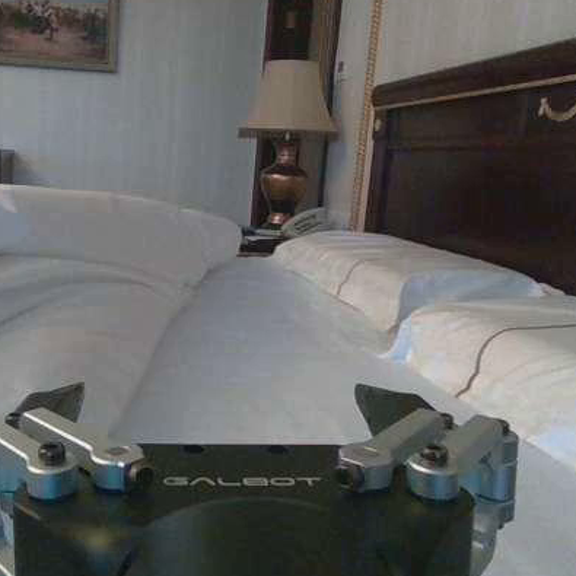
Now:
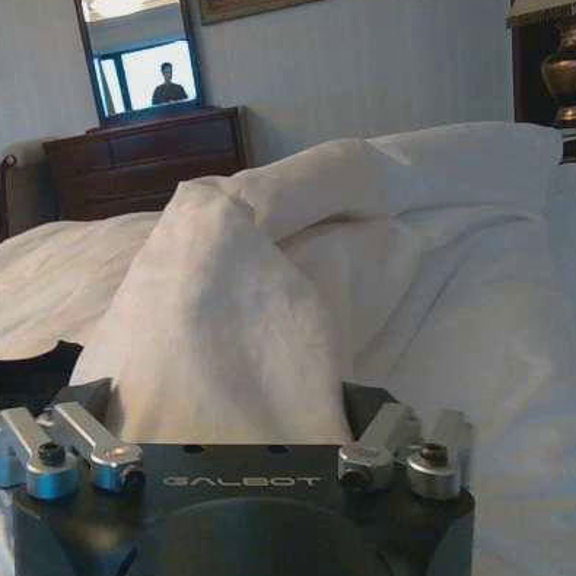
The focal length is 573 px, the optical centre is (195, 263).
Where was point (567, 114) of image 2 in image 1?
[275, 218]
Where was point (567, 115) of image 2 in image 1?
[275, 220]
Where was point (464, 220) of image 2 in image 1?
[59, 271]
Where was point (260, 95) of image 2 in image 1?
[30, 144]
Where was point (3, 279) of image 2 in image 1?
out of view
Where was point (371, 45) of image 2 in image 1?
[141, 124]
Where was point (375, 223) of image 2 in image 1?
out of view
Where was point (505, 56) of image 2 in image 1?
[250, 162]
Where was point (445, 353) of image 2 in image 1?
out of view
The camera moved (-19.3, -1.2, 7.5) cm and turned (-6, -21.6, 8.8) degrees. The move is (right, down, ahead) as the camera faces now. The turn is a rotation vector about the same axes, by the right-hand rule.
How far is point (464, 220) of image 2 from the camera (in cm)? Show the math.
In image 1: (59, 271)
Lens distortion: small
Without the rotation = (59, 271) rotated by (6, 21.6, -8.8) degrees = (275, 215)
Disparity in x = 275 - 464 = -189 px
Pixels from centre = 275 - 195 = 80 px
Depth = (focal length × move right - pixels from centre × move ahead) / disparity = (573 × (-19.3) - 80 × 7.5) / (-189) = (-11058.9 - 600) / (-189) = -11658.9 / (-189) = 61.7 cm
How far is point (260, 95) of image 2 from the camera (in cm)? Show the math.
In image 1: (30, 144)
Lens distortion: small
Without the rotation = (30, 144) rotated by (6, 21.6, -8.8) degrees = (228, 96)
Disparity in x = 228 - 260 = -32 px
Pixels from centre = 228 - 195 = 33 px
Depth = (focal length × move right - pixels from centre × move ahead) / disparity = (573 × (-19.3) - 33 × 7.5) / (-32) = (-11058.9 - 247.5) / (-32) = -11306.4 / (-32) = 353.3 cm
